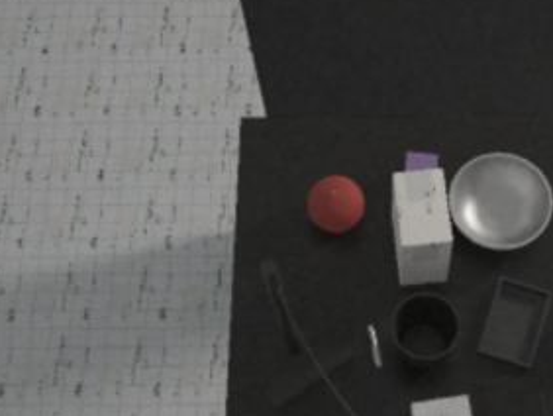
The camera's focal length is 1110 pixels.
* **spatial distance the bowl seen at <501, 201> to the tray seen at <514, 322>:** 18 cm
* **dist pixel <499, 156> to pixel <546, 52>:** 38 cm
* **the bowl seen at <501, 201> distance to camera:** 154 cm
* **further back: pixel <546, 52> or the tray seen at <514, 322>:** pixel <546, 52>
